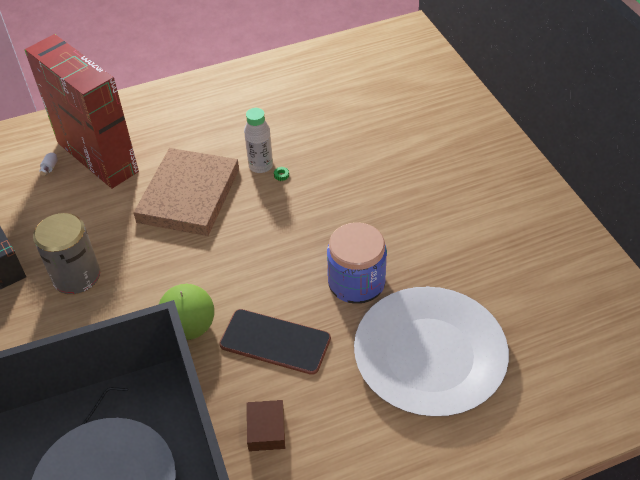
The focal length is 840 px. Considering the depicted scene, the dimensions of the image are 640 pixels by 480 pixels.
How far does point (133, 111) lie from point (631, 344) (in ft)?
3.110

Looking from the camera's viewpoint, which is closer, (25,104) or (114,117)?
(114,117)

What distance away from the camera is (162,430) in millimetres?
1121

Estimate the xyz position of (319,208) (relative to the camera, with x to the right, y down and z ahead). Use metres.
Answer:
(-0.001, -0.052, 1.381)

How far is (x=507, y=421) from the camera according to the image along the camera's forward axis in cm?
111.9

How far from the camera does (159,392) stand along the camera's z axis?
115.9 centimetres

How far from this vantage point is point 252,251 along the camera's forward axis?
1324 mm

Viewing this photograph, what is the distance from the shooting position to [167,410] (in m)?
1.140

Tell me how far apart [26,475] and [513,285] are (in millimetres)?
733

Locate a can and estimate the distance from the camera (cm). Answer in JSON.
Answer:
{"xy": [67, 253], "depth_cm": 120.6}

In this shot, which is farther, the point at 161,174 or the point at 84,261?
the point at 161,174

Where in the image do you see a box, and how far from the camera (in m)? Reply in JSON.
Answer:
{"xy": [187, 191], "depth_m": 1.379}

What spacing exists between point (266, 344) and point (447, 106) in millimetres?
605

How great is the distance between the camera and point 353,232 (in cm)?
121.8

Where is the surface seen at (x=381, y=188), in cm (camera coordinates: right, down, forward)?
(10.3, -8.6, 140.7)

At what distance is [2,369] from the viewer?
1081 millimetres

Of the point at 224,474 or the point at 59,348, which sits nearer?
the point at 224,474

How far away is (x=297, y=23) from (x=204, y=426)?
2.166 metres

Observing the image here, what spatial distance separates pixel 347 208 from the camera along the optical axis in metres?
1.379
